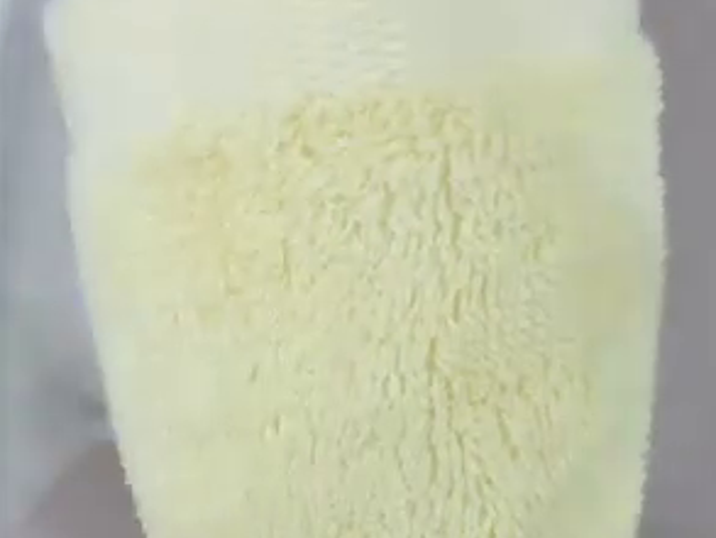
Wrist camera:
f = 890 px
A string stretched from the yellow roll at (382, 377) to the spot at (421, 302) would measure 0.3 inches.
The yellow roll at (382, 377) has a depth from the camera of 3.5 inches.
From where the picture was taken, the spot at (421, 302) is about 3.4 inches away.
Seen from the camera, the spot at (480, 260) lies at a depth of 3.3 inches.
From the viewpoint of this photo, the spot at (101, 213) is 3.5 inches away.
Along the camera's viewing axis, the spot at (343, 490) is 3.6 inches out.
